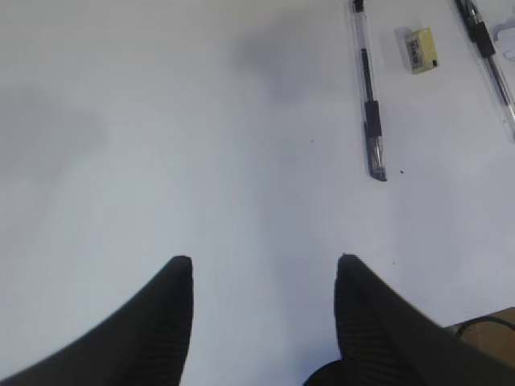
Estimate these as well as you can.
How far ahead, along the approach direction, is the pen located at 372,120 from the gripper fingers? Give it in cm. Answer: 22.3
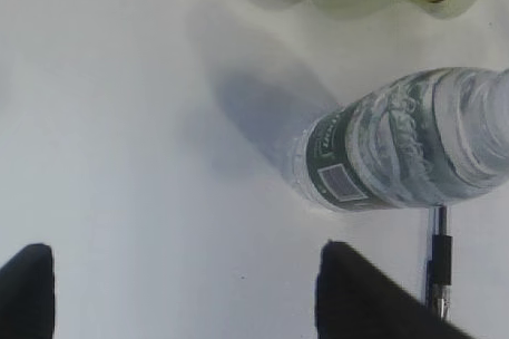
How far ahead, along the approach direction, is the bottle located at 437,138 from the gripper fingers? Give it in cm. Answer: 9.9
